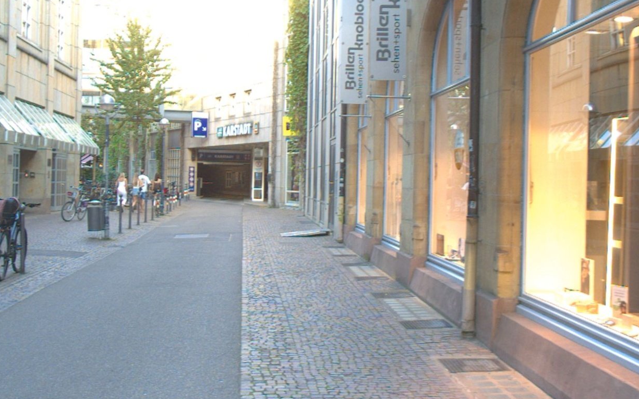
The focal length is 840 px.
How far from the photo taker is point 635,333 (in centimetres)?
549

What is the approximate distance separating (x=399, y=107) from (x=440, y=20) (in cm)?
347

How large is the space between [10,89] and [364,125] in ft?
42.3

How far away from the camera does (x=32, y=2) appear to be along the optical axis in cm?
2936

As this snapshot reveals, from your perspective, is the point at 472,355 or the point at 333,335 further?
the point at 333,335

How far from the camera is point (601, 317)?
6356 mm

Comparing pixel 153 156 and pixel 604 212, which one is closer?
pixel 604 212

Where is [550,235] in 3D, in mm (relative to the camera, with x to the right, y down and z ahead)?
(2011, 299, 7564)

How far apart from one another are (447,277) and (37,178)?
2439 cm

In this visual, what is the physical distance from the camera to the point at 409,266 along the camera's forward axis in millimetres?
11893

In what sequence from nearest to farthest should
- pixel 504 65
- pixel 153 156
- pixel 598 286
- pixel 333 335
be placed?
pixel 598 286
pixel 504 65
pixel 333 335
pixel 153 156

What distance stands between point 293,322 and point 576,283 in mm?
2877

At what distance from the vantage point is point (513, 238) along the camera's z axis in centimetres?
753

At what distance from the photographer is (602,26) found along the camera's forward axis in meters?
7.04

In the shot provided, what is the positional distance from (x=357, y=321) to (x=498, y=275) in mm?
1812

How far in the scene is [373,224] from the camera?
15759 millimetres

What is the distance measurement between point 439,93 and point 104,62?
3132 centimetres

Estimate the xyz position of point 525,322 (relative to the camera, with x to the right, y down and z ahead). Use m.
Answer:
(1.68, 0.95, 7.09)

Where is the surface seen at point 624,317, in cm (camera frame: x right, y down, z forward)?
(207, 77, 593)

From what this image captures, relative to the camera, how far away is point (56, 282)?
12.3 meters

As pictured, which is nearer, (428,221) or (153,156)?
(428,221)

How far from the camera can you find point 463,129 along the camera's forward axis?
11.4 metres

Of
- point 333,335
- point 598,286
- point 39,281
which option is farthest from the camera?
point 39,281
